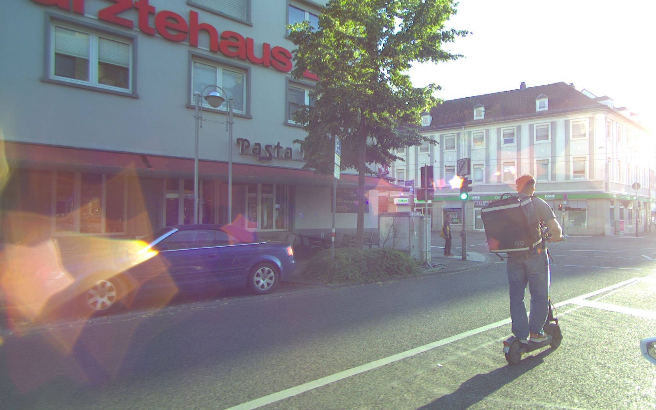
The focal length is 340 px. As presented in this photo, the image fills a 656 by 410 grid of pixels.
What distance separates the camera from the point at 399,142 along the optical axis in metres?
10.7

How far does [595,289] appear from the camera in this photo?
6.76 m

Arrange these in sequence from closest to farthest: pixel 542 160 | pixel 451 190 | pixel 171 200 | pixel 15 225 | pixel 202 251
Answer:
pixel 202 251 → pixel 15 225 → pixel 171 200 → pixel 542 160 → pixel 451 190

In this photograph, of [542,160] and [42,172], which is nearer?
[42,172]

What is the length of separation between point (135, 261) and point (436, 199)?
119 feet

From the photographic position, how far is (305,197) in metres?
12.7

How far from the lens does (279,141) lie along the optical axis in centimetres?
1208

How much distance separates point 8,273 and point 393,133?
10148 millimetres

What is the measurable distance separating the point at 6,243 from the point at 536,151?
3841 cm

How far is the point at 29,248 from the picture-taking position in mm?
8157

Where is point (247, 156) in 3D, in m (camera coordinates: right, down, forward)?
(-2.80, -1.66, 11.39)

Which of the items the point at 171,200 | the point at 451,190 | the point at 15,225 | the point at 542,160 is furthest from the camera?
the point at 451,190

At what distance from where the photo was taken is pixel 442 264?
1040 cm

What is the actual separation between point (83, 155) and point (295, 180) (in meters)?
5.33

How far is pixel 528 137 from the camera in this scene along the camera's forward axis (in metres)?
33.8

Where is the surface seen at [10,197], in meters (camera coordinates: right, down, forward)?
(-7.58, -0.24, 7.98)

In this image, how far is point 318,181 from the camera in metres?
10.7

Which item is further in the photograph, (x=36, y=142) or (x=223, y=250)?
(x=36, y=142)

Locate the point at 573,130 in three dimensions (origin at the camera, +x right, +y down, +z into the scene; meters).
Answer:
(23.13, -7.04, 32.07)

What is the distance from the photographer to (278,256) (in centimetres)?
697

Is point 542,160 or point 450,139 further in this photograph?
point 450,139

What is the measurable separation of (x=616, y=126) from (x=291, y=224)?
38263mm

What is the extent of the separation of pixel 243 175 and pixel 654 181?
179ft
